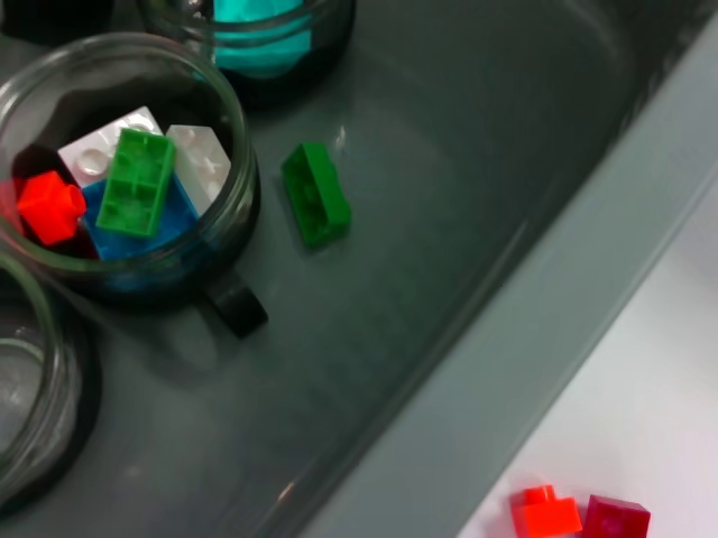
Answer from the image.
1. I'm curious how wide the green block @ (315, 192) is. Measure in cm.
1.9
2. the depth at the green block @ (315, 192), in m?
0.226
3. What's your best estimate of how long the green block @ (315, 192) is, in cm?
3.3
